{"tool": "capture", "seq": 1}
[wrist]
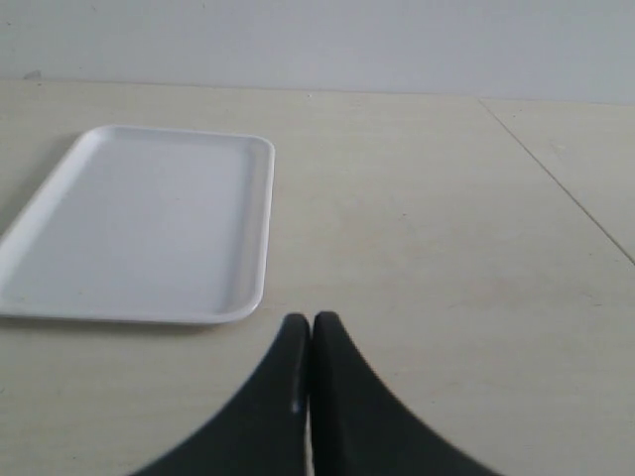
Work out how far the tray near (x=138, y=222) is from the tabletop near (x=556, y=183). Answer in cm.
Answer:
About 43.8 cm.
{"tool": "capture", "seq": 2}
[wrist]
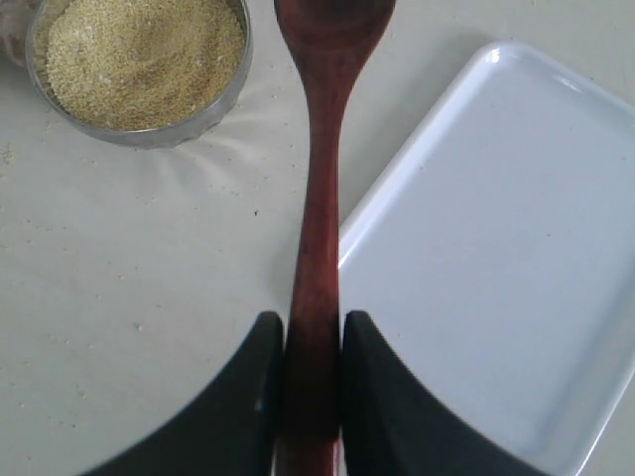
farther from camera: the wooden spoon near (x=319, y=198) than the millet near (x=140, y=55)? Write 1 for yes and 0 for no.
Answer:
0
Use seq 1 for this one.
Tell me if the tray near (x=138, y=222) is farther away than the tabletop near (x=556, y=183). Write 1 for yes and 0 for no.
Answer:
0
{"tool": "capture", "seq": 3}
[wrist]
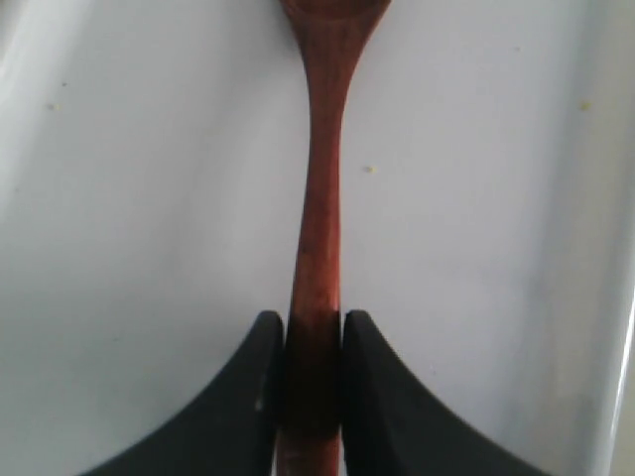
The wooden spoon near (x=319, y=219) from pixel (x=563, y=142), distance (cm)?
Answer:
9.3 cm or so.
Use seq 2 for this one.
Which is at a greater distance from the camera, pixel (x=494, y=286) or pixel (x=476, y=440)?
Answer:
pixel (x=494, y=286)
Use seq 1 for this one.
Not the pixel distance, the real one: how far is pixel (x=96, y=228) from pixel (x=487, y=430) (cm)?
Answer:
I get 32.5 cm.
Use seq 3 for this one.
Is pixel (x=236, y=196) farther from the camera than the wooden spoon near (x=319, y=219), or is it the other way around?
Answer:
pixel (x=236, y=196)
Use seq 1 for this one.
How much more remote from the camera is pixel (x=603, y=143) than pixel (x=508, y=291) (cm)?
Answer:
The gap is 25.0 cm.
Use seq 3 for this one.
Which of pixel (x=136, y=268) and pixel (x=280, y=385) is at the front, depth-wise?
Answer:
Pixel (x=280, y=385) is the nearer one.
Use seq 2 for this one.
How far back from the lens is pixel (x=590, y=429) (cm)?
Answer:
It's about 30.1 cm away.
